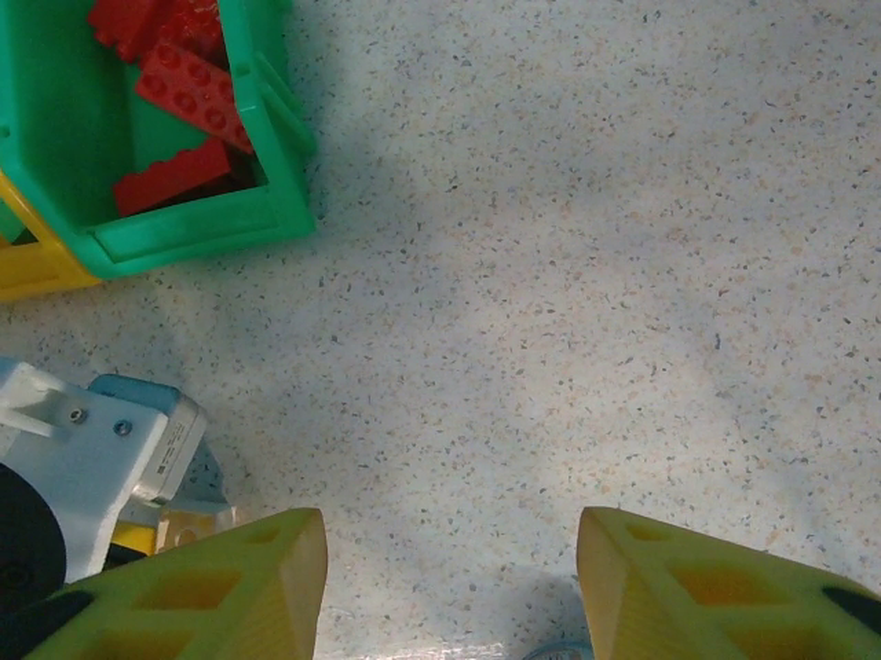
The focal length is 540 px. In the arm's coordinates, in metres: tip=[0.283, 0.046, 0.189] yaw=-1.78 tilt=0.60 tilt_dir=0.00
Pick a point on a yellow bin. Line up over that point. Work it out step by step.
Yellow bin: pixel (41, 267)
Spot straight below the gripper: (502, 449)
Offset right in the picture ~ -0.223 m
Offset up in the picture ~ 0.093 m
Picture right, in the arm's axes = (cos(yaw), sin(yaw)) = (cos(-1.78), sin(-1.78)) = (-0.208, -0.978)
Picture up, in the arm's axes = (-sin(yaw), cos(yaw)) = (0.978, -0.208)
Move = offset right * picture right + offset up * picture up = -0.223 * (-0.208, -0.978) + 0.093 * (0.978, -0.208) = (0.137, 0.199) m
Goal = tip + move = (0.283, 0.046) + (0.137, 0.199) = (0.420, 0.245) m
Distance to move = sqrt(0.137**2 + 0.199**2) = 0.242 m
Lined up already (within 0.02 m)? 0.242 >= 0.02, so no
